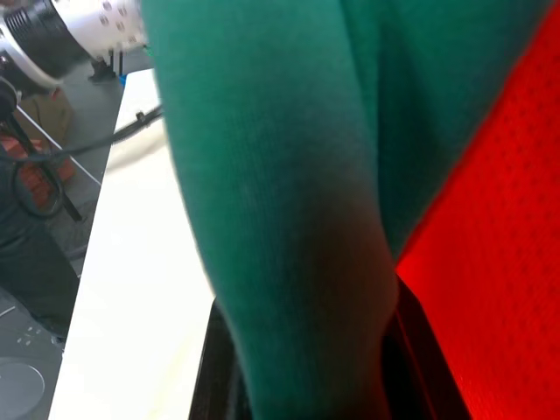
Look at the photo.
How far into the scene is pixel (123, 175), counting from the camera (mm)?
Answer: 348mm
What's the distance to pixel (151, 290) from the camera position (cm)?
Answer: 24.3cm
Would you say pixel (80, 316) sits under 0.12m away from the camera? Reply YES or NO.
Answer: NO
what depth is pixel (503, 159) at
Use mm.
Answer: 83mm
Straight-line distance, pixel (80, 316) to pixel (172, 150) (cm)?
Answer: 22.3cm
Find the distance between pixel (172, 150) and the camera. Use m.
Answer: 0.065m
